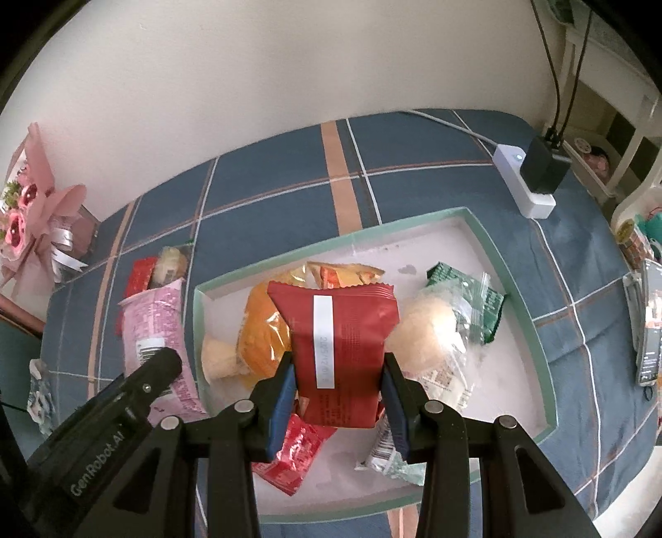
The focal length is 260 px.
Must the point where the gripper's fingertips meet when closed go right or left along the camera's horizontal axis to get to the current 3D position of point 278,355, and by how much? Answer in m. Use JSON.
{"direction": "left", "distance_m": 0.043}

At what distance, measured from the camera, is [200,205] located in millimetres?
330

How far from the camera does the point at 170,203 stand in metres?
0.352

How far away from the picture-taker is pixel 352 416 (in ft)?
0.341

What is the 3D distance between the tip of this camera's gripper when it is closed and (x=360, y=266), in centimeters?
10.3

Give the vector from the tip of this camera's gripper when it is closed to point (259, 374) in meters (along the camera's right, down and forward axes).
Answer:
(-0.059, 0.026, 0.049)

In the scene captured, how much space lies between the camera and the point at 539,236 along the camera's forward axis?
0.743ft

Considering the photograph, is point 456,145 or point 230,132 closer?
point 456,145

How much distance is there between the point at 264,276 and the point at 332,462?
184 millimetres

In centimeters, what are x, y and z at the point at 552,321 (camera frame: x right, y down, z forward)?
(22.2, 3.1, 18.8)

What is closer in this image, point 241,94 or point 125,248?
point 241,94

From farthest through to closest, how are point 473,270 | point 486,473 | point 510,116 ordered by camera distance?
1. point 510,116
2. point 473,270
3. point 486,473

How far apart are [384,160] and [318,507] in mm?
398

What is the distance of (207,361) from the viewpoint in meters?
0.185

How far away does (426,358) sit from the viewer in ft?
0.497

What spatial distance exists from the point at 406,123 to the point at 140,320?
434mm

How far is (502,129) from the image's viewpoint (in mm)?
314

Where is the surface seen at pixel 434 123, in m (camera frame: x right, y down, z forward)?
(0.164, -0.280, 0.331)

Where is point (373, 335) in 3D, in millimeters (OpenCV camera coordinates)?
(15, 18, 99)

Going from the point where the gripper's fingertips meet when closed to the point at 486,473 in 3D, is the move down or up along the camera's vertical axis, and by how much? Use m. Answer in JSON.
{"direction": "down", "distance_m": 0.020}

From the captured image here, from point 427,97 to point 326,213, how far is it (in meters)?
0.311

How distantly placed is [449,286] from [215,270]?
0.246 m

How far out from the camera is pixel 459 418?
65 millimetres

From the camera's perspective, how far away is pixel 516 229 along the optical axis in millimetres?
235

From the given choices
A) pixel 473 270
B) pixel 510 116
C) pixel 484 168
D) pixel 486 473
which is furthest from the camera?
pixel 510 116

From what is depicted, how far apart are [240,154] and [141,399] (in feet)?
1.341
